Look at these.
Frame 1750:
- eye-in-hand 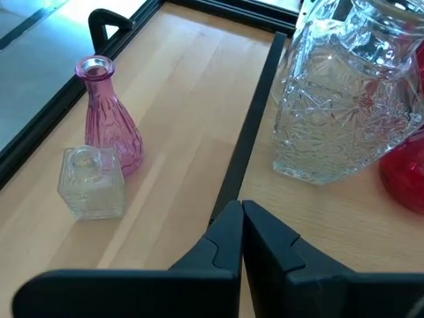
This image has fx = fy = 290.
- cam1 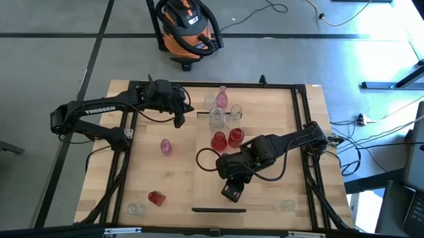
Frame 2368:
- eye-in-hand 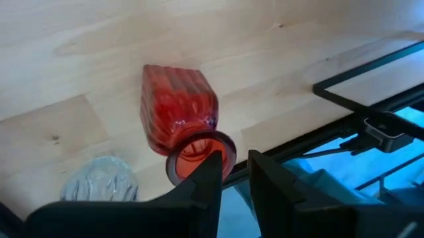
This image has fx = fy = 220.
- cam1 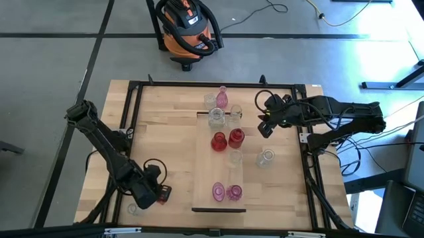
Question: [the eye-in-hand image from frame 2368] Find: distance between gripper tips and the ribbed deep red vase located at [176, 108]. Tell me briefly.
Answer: Around 1.8 inches, I'd say.

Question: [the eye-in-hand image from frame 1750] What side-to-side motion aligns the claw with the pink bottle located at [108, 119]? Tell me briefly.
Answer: Roughly 4.7 inches left for the pink bottle located at [108, 119].

